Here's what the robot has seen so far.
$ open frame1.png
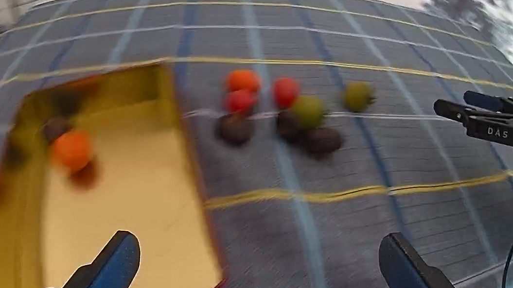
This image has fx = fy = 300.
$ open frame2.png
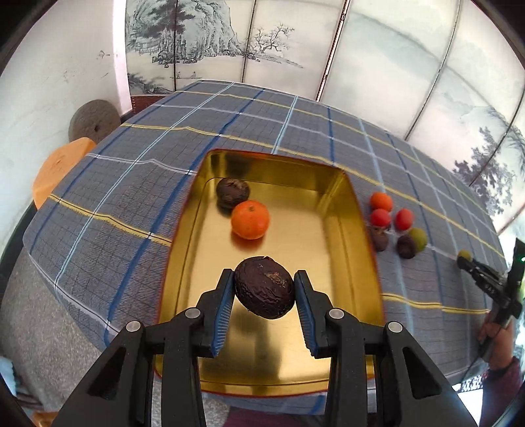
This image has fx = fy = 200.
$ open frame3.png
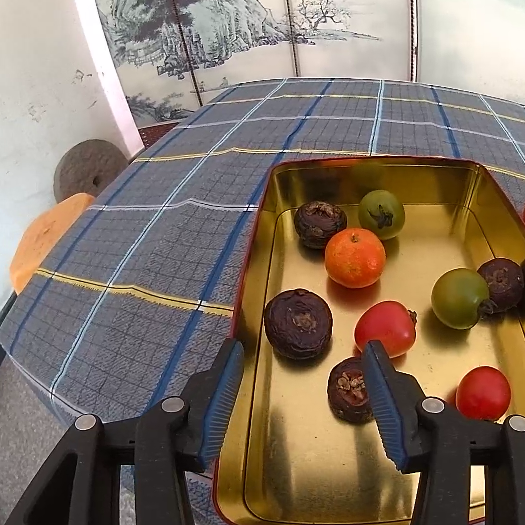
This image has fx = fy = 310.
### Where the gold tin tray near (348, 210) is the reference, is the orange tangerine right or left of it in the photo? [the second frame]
left

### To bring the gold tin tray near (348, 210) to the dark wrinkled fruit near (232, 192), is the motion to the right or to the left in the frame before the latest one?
left

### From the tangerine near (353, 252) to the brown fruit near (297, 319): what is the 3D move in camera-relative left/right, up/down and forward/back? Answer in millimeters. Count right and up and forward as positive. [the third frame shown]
-34, -38, -22

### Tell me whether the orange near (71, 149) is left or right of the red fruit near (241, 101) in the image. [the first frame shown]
left

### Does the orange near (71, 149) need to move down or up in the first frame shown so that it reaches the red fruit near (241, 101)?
up

